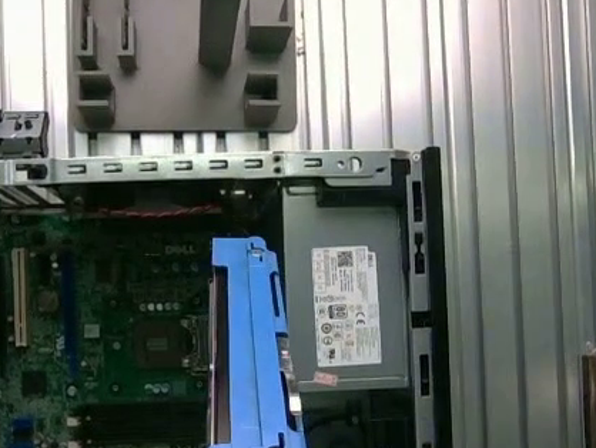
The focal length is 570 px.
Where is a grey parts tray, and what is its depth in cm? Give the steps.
Location: (184, 23)
Edges: (74, 36), (293, 36)
Span in the image = 293 - 74 = 219 px
Actual span ≈ 19.4 cm
Distance from the camera = focal length · actual span / span in the image = 570 · 19.4 / 219 = 50.5 cm
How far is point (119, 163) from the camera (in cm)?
35.1
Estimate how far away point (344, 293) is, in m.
0.37
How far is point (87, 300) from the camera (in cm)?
50.4
